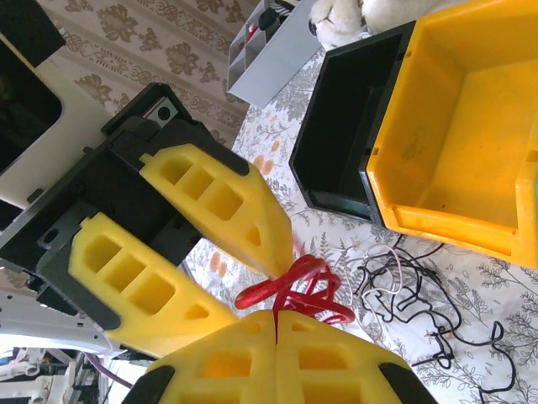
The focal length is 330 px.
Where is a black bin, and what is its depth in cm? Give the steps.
Position in the image: (359, 71)
Edges: (333, 211), (360, 42)
Size in the image = √((360 - 333)² + (211 - 42)²) = 171 px
True size ≈ 18.0 cm
Distance from the camera = focal length × true size / size in the image = 330 × 18.0 / 171 = 34.7 cm
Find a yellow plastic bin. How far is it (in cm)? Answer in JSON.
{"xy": [452, 166], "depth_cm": 29.5}
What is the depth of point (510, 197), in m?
0.25
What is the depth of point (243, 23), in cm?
73.0
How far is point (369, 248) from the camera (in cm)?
34.8
